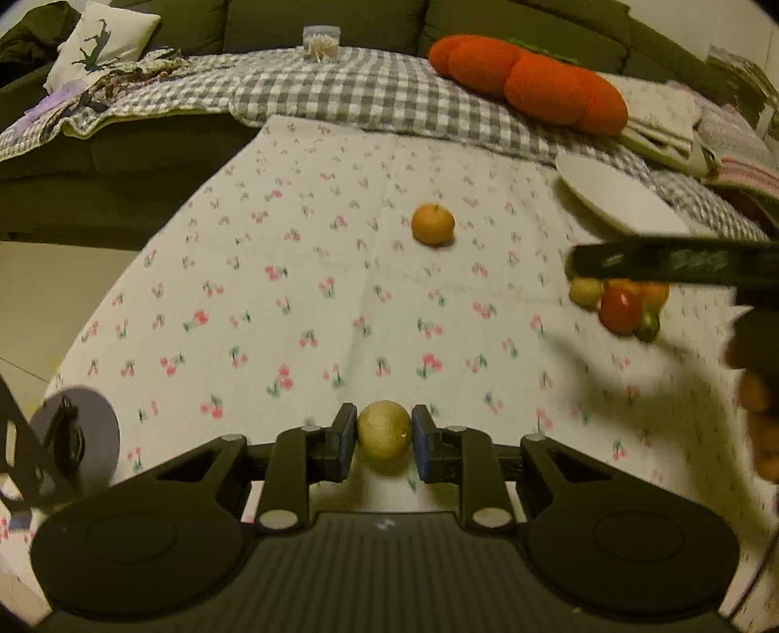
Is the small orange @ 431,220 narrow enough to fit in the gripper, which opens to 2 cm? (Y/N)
N
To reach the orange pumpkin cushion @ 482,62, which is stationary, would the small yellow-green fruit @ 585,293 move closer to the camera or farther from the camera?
farther
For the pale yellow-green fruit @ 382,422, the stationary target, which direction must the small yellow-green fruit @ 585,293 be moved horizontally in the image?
left
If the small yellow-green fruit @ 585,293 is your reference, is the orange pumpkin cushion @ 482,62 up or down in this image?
up
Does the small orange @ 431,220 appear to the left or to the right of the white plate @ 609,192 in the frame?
left
